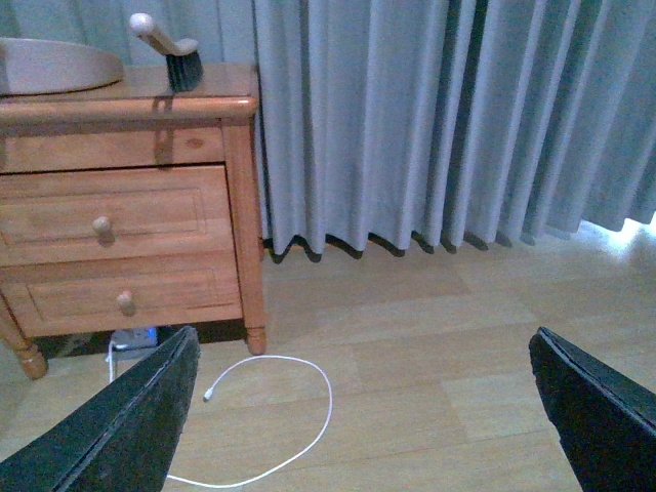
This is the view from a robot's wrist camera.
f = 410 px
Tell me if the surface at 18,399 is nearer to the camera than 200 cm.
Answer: Yes.
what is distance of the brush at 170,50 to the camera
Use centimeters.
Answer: 56.0 cm.
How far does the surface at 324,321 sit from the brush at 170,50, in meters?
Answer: 0.657 m.
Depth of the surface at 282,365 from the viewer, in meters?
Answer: 0.857 m.
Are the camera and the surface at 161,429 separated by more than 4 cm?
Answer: Yes.
